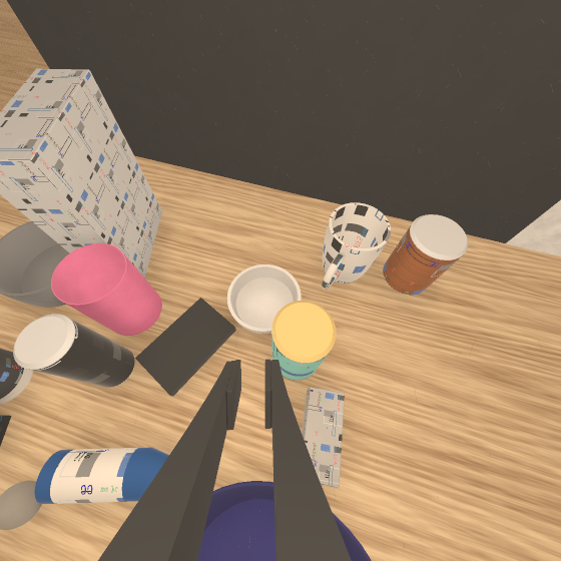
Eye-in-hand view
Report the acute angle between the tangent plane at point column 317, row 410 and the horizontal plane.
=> 0 degrees
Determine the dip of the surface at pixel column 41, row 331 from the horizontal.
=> 0 degrees
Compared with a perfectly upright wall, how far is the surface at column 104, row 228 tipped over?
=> 0 degrees
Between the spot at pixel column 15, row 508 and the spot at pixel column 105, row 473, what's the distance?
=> 9.1 centimeters
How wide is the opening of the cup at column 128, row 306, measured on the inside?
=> 7.9 centimeters
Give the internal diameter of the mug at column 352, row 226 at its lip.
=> 7.5 centimeters
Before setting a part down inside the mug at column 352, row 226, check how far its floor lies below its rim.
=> 10.0 centimeters
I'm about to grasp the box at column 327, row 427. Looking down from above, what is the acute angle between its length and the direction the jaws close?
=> 78 degrees
